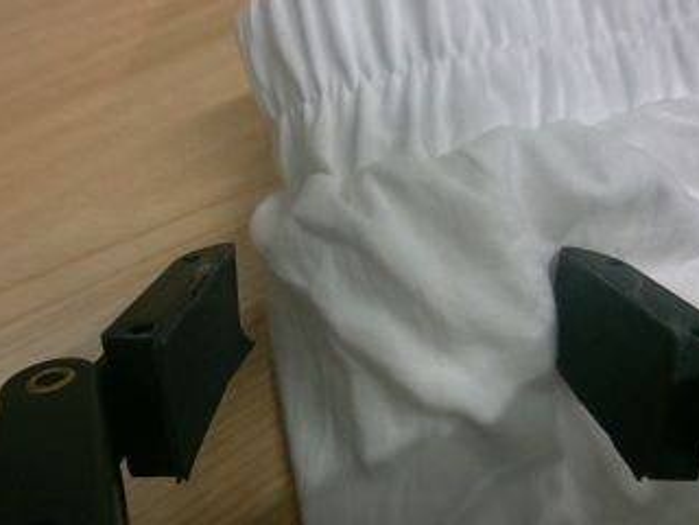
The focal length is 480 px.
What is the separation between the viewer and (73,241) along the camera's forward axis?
0.113m

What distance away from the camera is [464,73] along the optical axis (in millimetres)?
100

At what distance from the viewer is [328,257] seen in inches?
3.39

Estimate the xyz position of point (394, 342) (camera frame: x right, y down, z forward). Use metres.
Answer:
(0.008, 0.014, 0.081)

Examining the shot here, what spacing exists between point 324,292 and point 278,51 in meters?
0.049

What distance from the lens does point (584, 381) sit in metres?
0.082

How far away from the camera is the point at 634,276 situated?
8.0 centimetres

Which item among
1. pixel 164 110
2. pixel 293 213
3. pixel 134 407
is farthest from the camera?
pixel 164 110

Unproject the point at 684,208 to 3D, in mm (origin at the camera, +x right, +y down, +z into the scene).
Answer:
(73, -12, 103)

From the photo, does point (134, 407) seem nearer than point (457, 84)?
Yes

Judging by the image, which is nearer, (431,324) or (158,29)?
(431,324)

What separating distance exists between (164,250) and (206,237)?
10mm

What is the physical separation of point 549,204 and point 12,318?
0.382 feet

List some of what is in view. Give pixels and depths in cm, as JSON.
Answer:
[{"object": "garment", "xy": [435, 287], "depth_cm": 8.2}]

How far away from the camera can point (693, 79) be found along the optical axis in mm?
135

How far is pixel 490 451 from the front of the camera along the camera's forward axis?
80 millimetres

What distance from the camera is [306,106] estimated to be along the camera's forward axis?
96 millimetres

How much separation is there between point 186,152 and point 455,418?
0.096 meters
